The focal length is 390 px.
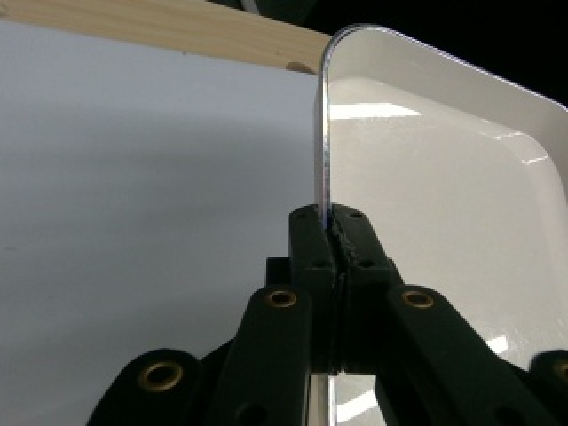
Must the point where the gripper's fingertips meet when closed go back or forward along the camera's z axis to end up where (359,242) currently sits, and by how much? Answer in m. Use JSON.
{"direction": "back", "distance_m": 0.026}

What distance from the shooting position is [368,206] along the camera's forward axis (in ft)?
0.474

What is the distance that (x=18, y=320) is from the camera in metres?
0.168

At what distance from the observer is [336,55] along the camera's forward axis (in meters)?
0.147

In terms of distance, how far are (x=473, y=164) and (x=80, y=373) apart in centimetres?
20.2

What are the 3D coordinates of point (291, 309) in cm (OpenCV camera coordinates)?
(0.1, 1.7, 6.8)

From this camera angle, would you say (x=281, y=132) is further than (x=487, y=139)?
Yes

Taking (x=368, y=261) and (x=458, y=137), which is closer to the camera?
(x=368, y=261)

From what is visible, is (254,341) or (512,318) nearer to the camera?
(254,341)

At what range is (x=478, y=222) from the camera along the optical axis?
0.168 metres

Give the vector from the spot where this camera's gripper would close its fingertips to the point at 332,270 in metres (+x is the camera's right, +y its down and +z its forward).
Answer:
(-0.002, 0.004, -0.035)

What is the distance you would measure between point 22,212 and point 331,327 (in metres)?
0.176

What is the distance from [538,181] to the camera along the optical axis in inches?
7.82

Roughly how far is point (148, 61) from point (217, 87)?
52 mm

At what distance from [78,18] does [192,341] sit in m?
0.232

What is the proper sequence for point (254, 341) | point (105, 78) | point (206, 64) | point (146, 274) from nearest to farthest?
point (254, 341) → point (146, 274) → point (105, 78) → point (206, 64)

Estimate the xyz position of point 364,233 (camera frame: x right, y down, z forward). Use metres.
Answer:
(0.019, 0.005, 0.090)

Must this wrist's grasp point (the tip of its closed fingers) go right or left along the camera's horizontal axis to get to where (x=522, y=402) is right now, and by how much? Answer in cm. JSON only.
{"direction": "right", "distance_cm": 1.9}

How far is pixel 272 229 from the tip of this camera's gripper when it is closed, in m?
0.154

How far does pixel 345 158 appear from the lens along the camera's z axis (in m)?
0.146

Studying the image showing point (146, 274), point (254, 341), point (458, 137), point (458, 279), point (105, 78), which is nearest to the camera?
point (254, 341)

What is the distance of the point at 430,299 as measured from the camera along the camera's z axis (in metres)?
0.071

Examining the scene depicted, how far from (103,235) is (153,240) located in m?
0.026

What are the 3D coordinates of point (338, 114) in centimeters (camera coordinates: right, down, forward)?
(2.2, -3.9, 15.3)

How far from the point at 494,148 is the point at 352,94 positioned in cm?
8.2

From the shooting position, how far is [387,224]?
0.147 m

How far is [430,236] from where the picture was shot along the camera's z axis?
156mm
